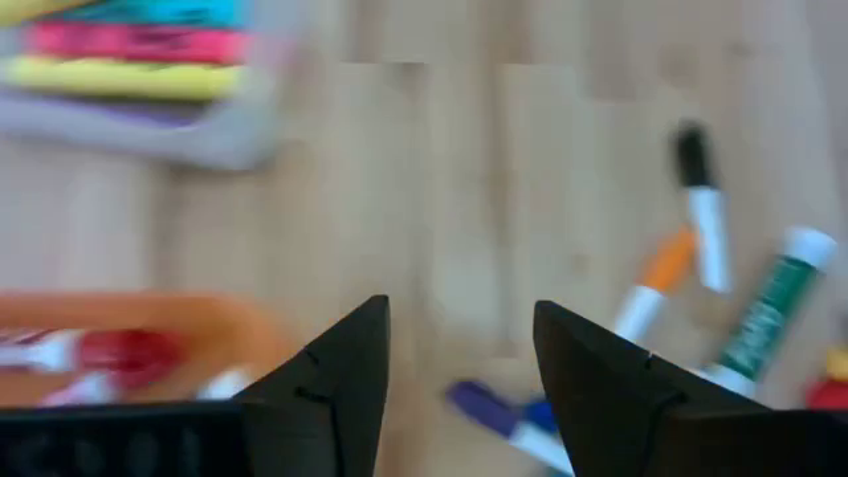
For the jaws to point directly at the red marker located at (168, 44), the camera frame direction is up.
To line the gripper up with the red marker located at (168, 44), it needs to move 5.4 inches to the left.
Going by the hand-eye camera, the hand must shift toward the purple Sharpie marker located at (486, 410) down.
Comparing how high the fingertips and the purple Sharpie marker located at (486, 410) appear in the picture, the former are higher.
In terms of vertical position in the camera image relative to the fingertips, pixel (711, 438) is further down.
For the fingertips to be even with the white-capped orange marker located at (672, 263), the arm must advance 3.8 inches.
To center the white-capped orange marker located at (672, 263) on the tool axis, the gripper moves 4.3 inches to the right and 1.0 inches down.
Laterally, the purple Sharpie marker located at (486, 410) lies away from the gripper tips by 0.6 inches to the right.
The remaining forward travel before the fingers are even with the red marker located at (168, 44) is 5.2 inches.
